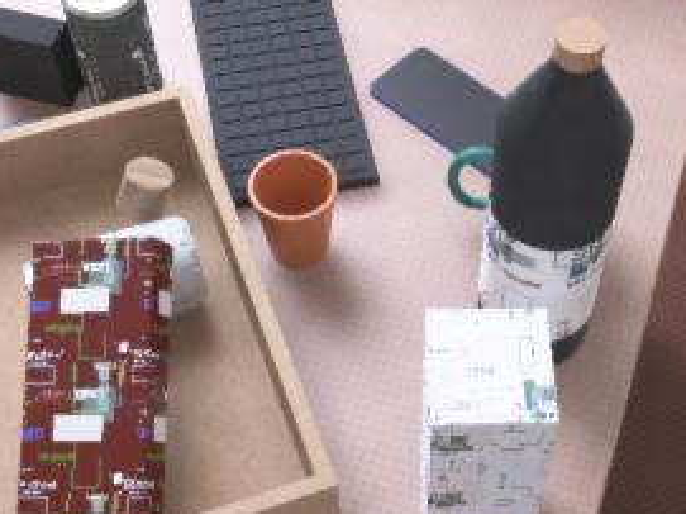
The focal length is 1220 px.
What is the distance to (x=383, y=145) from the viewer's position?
3.498ft

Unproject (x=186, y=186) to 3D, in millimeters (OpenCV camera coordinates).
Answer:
(-131, -60, 1043)

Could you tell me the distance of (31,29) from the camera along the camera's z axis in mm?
1050

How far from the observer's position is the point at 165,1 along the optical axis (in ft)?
3.865

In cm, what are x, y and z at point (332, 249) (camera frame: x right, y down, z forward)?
(-0.8, -0.6, 100.3)

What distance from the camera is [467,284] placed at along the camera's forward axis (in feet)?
3.211

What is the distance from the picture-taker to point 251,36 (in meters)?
1.124

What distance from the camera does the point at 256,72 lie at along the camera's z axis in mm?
1098

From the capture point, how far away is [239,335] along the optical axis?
95.5 centimetres

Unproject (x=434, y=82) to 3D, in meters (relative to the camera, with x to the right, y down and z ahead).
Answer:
(0.083, -0.157, 1.097)

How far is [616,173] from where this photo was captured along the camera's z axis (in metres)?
0.756

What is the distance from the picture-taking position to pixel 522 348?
2.314 ft

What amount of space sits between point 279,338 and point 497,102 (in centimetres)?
34.1
